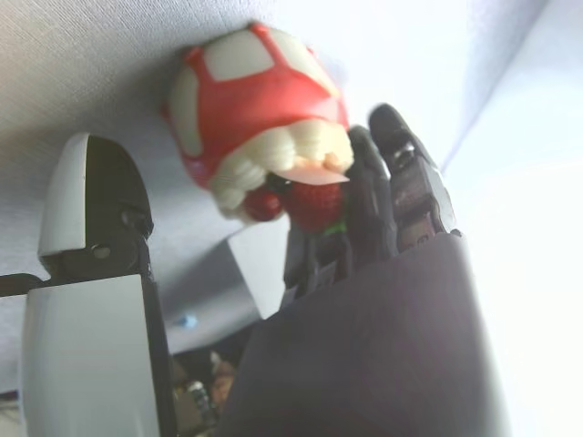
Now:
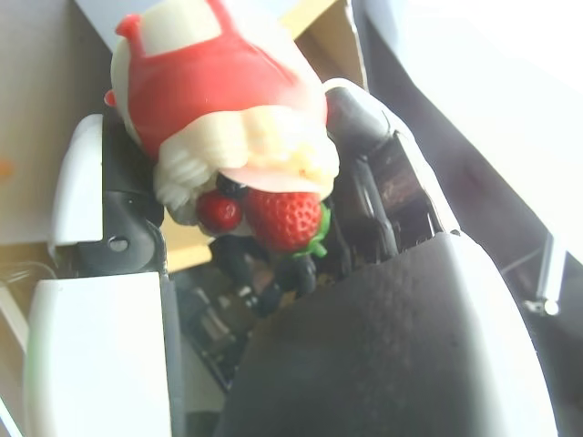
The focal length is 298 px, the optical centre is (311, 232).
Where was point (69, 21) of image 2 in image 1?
[211, 251]
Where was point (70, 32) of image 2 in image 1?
[206, 256]
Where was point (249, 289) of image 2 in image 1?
[203, 386]
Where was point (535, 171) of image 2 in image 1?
[553, 396]
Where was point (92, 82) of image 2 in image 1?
[195, 279]
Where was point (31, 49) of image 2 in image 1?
[166, 270]
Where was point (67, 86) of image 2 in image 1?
[173, 285]
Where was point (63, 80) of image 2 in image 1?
[173, 283]
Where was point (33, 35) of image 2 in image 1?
[175, 262]
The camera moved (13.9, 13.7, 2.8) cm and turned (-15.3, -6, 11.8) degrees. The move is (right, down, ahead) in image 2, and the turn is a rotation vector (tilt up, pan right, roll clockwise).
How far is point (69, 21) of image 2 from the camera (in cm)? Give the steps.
Same point in image 1: (211, 251)
Lens distortion: too large to triangulate
Depth ~ 24.1 cm
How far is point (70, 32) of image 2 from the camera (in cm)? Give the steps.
Same point in image 1: (206, 256)
Lens distortion: too large to triangulate
Depth ~ 24.9 cm
